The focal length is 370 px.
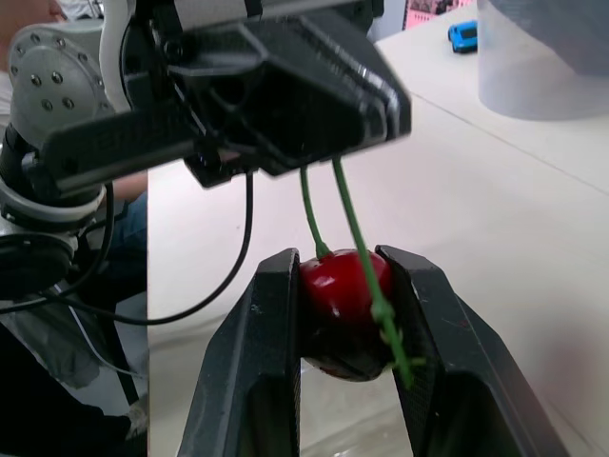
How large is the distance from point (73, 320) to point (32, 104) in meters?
0.922

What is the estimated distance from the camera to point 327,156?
60 millimetres

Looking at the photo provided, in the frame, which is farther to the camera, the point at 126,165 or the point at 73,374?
the point at 73,374

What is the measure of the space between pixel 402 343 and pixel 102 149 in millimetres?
94

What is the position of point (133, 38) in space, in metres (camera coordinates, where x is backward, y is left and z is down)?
(-0.110, 0.051, -0.057)

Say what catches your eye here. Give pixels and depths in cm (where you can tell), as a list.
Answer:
- cherry [339,286]: 7.5 cm
- stem [309,214]

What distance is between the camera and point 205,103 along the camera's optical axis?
76 millimetres

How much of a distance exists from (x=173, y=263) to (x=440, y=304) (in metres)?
0.361

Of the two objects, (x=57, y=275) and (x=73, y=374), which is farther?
(x=73, y=374)

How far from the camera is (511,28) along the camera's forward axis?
36.7 cm

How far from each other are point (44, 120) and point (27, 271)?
0.120m

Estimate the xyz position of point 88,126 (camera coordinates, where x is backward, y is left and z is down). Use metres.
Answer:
(-0.102, 0.060, -0.028)

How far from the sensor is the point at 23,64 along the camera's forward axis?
0.175 m

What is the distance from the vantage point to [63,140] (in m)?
0.100

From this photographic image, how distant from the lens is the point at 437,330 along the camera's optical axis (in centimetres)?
6.2

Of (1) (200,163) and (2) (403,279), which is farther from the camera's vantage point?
(1) (200,163)

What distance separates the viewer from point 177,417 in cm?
26.2

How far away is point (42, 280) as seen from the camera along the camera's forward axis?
262 millimetres
